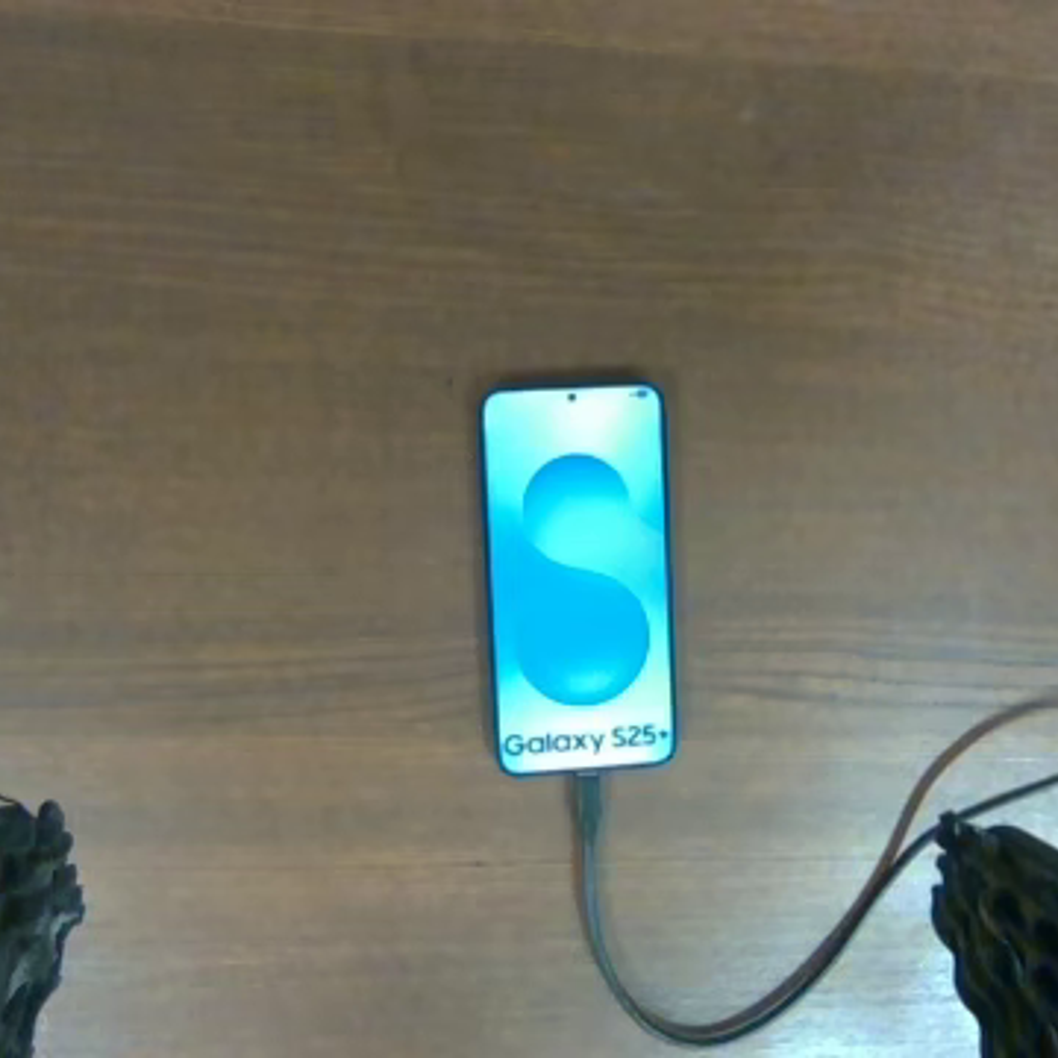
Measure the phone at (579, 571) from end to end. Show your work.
Real size ≈ 15.5 cm
Opposite edges: (571, 389), (588, 768)
Size in pixels = √((588 − 571)² + (768 − 389)²) = 379 px
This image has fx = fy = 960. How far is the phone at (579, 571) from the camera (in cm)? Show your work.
Distance = focal length × real size / size in pixels = 960 × 15.5 / 379 = 39.3 cm
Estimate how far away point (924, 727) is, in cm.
42.1
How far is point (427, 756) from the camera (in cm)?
39.6
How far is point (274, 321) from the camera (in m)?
0.378
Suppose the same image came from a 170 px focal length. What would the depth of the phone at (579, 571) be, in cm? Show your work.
Distance = focal length × real size / size in pixels = 170 × 15.5 / 379 = 7.0 cm
